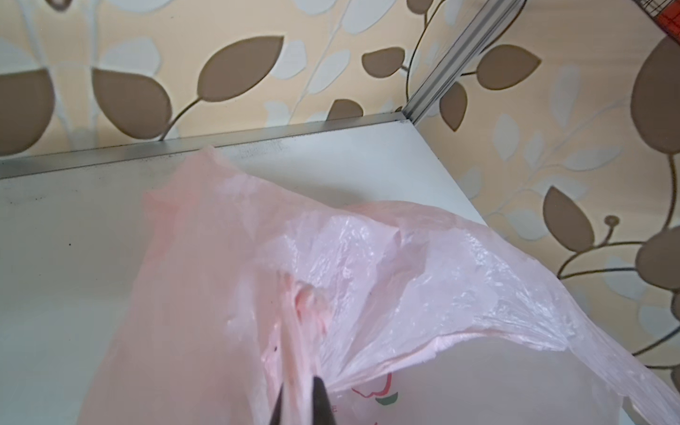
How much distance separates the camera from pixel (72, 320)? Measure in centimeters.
22.9 centimeters.
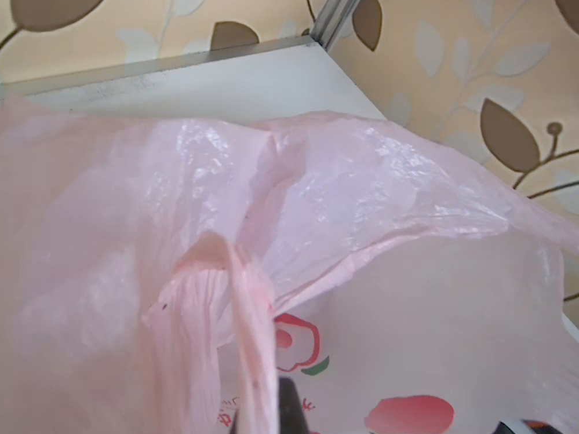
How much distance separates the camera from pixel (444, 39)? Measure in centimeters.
56.3 centimeters.
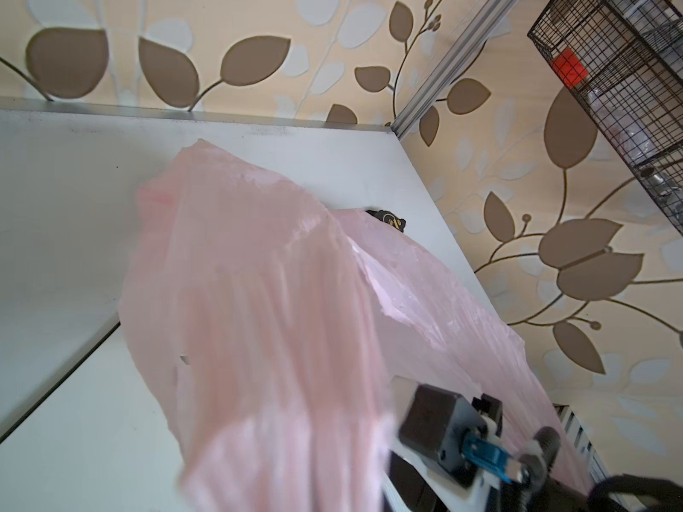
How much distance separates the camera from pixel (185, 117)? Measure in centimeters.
43.7 centimeters.
